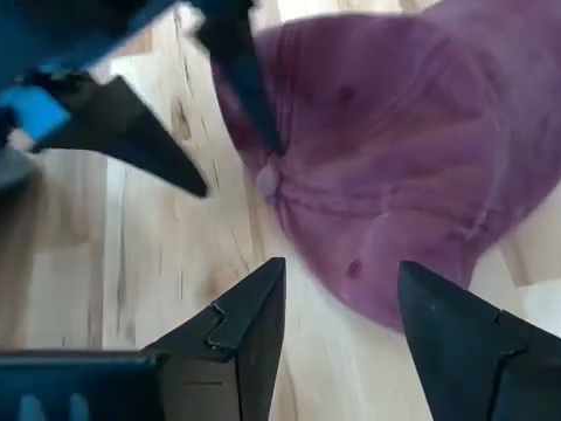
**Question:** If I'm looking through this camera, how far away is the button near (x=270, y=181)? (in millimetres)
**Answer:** 202 mm

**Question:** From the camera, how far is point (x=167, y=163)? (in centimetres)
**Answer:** 18.4 cm

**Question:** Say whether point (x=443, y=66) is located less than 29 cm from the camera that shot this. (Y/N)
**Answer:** Y

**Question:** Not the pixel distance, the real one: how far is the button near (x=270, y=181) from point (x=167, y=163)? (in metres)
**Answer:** 0.052 m

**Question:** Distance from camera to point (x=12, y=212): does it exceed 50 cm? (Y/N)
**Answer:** N

